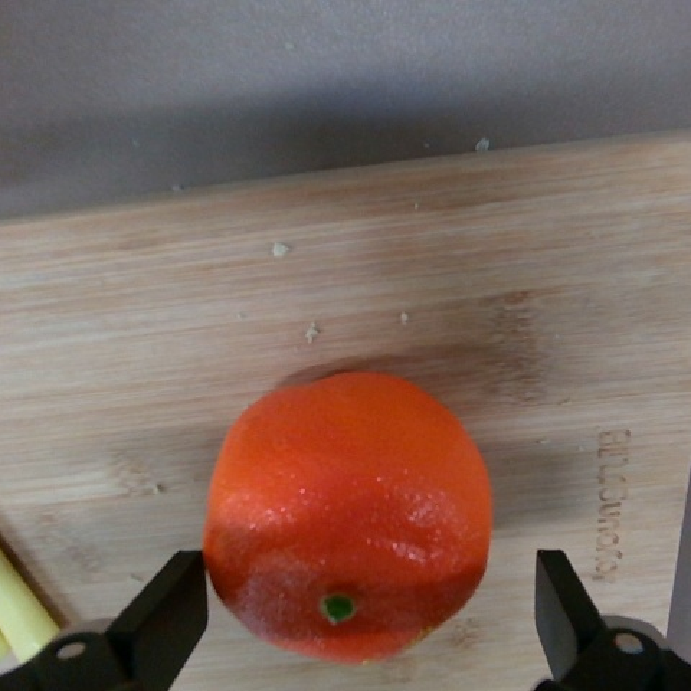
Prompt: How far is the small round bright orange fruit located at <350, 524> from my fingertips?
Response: 5.2 centimeters

